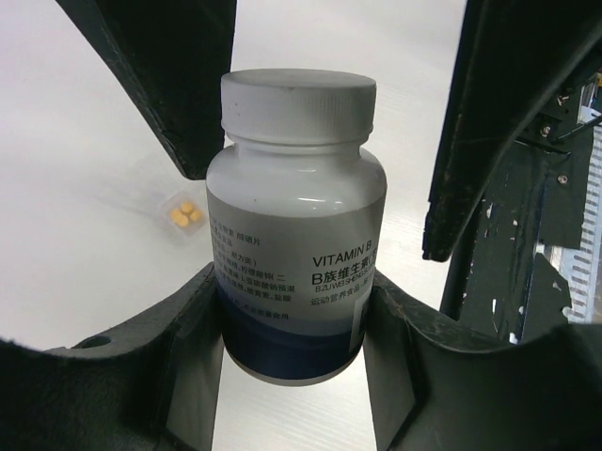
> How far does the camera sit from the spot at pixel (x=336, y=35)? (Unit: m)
I'd say 0.403 m.
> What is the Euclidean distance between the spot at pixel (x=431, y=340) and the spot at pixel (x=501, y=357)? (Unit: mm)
Around 29 mm, point to point.
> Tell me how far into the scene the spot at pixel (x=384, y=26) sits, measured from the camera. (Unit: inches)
Roughly 16.3 in.
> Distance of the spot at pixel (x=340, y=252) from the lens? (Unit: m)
About 0.092 m from the camera.
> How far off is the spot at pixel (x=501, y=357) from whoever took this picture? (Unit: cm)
Roughly 4.3 cm from the viewpoint.
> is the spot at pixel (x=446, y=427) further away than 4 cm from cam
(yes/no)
yes
